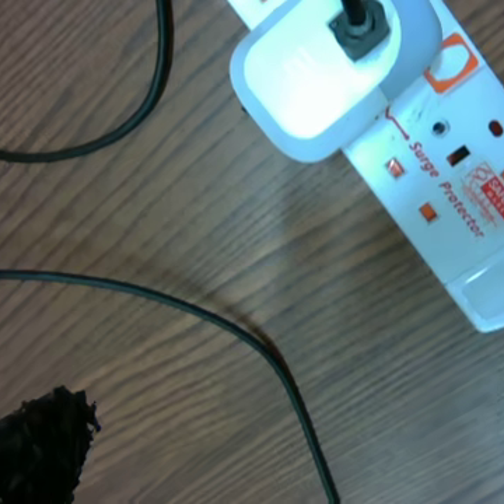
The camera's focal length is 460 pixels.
Q: Vertically, in the tool's frame, how far is it from the tool tip's line to the power strip located at 472,210? Answer in centimetres.
A: up: 0.9
Q: Measure the gap from the fingertips to the white adapter located at 318,77. Answer in centimetres.
A: 10.9
Q: How far should the hand move laterally to line up with the power strip located at 472,210? Answer in centimetres.
A: right: 6.4
Q: What distance along the pointing axis separates the jaws from the power strip located at 472,210? Answer in centimetres.
A: 10.3
